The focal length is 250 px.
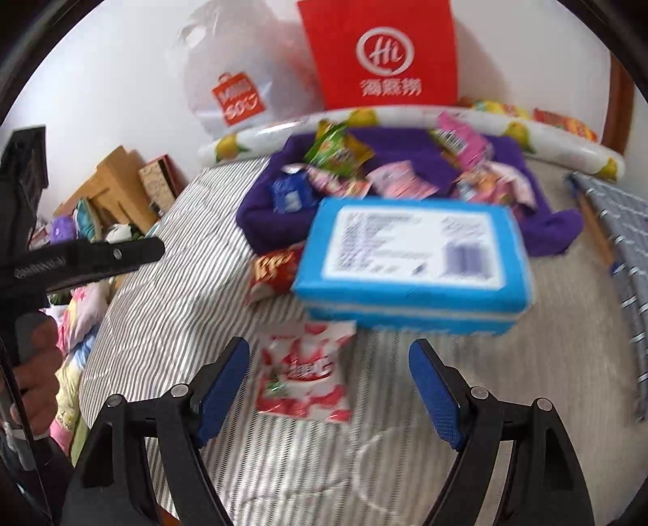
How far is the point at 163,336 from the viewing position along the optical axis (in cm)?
22.3

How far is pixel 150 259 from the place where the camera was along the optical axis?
13.4cm

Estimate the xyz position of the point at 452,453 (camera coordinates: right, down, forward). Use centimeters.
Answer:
(8.3, 12.0, 12.0)

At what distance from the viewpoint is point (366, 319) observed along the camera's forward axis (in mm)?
173

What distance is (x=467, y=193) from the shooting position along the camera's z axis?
0.195 metres

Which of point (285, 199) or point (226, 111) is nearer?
point (285, 199)

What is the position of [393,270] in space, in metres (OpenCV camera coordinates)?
(0.039, -0.003, 0.146)

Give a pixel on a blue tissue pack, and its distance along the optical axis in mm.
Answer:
[413, 259], 147 mm

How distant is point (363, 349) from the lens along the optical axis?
18.0cm

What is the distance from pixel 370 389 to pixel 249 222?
0.189m

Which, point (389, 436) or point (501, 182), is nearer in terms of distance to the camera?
point (389, 436)

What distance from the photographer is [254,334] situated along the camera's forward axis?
0.673ft

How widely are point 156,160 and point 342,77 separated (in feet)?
2.180

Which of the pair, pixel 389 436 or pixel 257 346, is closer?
pixel 389 436

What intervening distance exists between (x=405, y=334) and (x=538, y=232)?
0.158 metres

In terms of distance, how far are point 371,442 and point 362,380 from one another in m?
0.046

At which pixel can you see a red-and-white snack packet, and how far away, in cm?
(304, 376), 15.7 cm

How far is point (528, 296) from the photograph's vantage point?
11.7 centimetres

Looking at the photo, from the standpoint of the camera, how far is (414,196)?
0.776 ft
